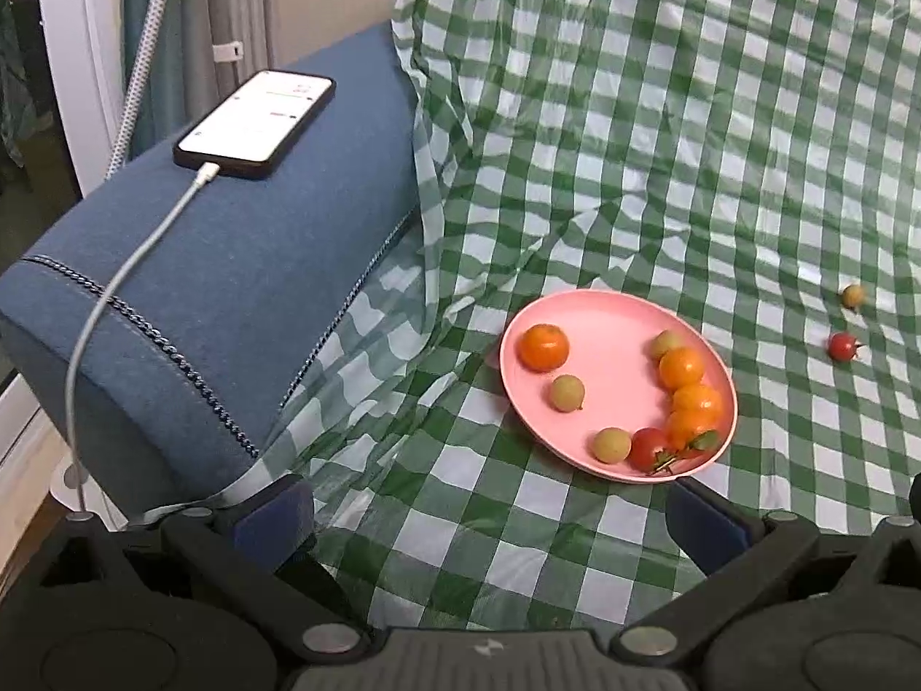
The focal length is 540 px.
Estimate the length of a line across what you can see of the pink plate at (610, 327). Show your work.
True size: about 19.6 cm
Edges: (505, 330), (729, 442)
Apparent size = sqrt((729 - 505)^2 + (442 - 330)^2) = 250 px
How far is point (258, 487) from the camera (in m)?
0.285
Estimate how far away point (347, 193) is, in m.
0.378
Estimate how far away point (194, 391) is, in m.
0.240
